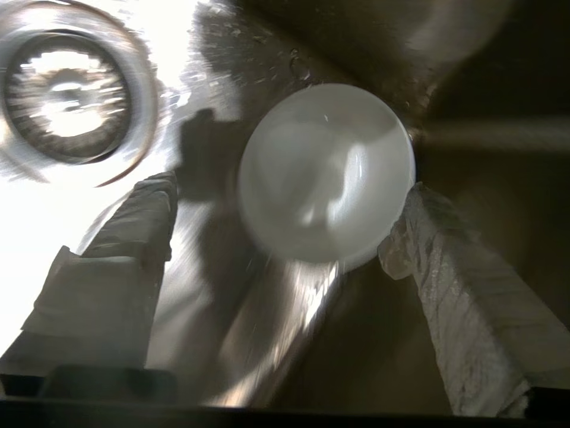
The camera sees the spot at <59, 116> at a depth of 248 millimetres.
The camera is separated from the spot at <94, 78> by 249 millimetres.
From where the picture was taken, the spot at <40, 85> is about 239 millimetres away.
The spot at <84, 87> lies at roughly 248 millimetres from the camera.
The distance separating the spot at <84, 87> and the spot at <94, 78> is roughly 9 millimetres.
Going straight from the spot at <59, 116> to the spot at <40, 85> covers 22 millimetres.
